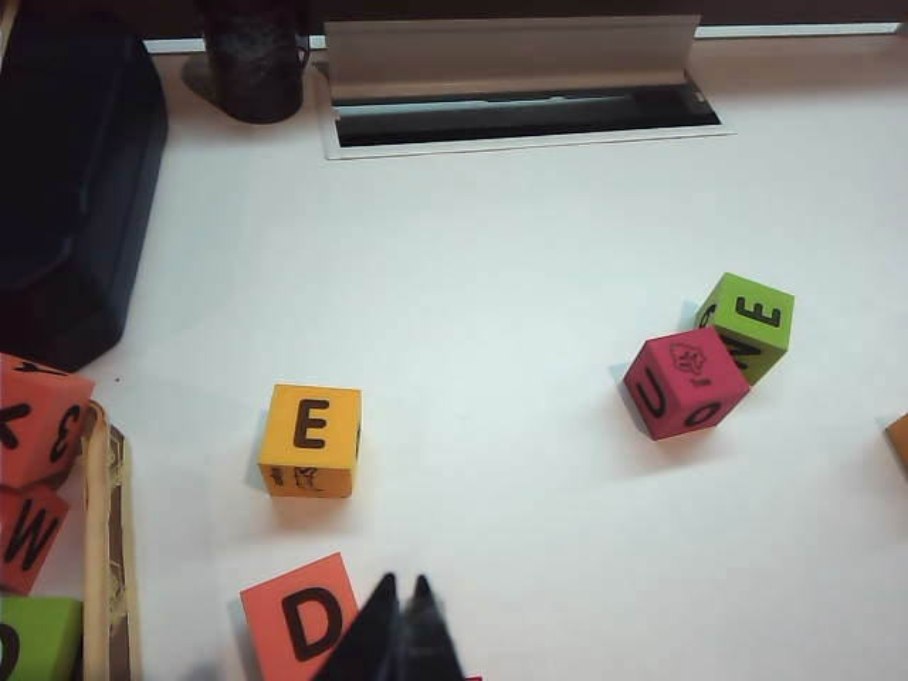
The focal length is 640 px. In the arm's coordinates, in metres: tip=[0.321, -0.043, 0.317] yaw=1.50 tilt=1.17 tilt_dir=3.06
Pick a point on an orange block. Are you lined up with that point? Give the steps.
Orange block: pixel (301, 610)
Where the gripper would land if it went straight down: below the image
Gap right in the image ≈ -0.056 m
Gap up in the image ≈ 0.060 m
Image right, in the arm's axes = (cos(yaw), sin(yaw)) = (cos(1.50), sin(1.50)) = (0.071, 0.997)
Image up, in the arm's axes = (-sin(yaw), cos(yaw)) = (-0.997, 0.071)
Move = gap right × image right + gap up × image up = -0.056 × (0.071, 0.997) + 0.060 × (-0.997, 0.071) = (-0.064, -0.052) m
Target = tip + move = (0.321, -0.043) + (-0.064, -0.052) = (0.257, -0.095) m
Distance to move = √((-0.064)² + (-0.052)²) = 0.082 m
Lined up (within 0.02 m)? 0.082 ≥ 0.02, so no
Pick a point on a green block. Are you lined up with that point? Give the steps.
Green block: pixel (748, 312)
Where the gripper would land if it went straight down: below the image
Gap right in the image ≈ 0.213 m
Gap up in the image ≈ 0.268 m
Image right, in the arm's axes = (cos(yaw), sin(yaw)) = (cos(1.50), sin(1.50)) = (0.071, 0.997)
Image up, in the arm's axes = (-sin(yaw), cos(yaw)) = (-0.997, 0.071)
Move = gap right × image right + gap up × image up = 0.213 × (0.071, 0.997) + 0.268 × (-0.997, 0.071) = (-0.252, 0.231) m
Target = tip + move = (0.321, -0.043) + (-0.252, 0.231) = (0.069, 0.188) m
Distance to move = √((-0.252)² + 0.231²) = 0.342 m
Lined up (within 0.02 m)? 0.342 ≥ 0.02, so no
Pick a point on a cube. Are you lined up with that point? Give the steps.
Cube: pixel (685, 382)
Where the gripper would land if it went straight down: below the image
Gap right in the image ≈ 0.158 m
Gap up in the image ≈ 0.207 m
Image right, in the arm's axes = (cos(yaw), sin(yaw)) = (cos(1.50), sin(1.50)) = (0.071, 0.997)
Image up, in the arm's axes = (-sin(yaw), cos(yaw)) = (-0.997, 0.071)
Move = gap right × image right + gap up × image up = 0.158 × (0.071, 0.997) + 0.207 × (-0.997, 0.071) = (-0.195, 0.172) m
Target = tip + move = (0.321, -0.043) + (-0.195, 0.172) = (0.126, 0.129) m
Distance to move = √((-0.195)² + 0.172²) = 0.260 m
Lined up (within 0.02 m)? 0.260 ≥ 0.02, so no
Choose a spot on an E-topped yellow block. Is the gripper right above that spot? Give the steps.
E-topped yellow block: pixel (309, 446)
Where the gripper would land if it went straight down: below the image
Gap right in the image ≈ -0.066 m
Gap up in the image ≈ 0.146 m
Image right, in the arm's axes = (cos(yaw), sin(yaw)) = (cos(1.50), sin(1.50)) = (0.071, 0.997)
Image up, in the arm's axes = (-sin(yaw), cos(yaw)) = (-0.997, 0.071)
Move = gap right × image right + gap up × image up = -0.066 × (0.071, 0.997) + 0.146 × (-0.997, 0.071) = (-0.150, -0.055) m
Target = tip + move = (0.321, -0.043) + (-0.150, -0.055) = (0.171, -0.098) m
Distance to move = √((-0.150)² + (-0.055)²) = 0.160 m
Lined up (within 0.02 m)? 0.160 ≥ 0.02, so no
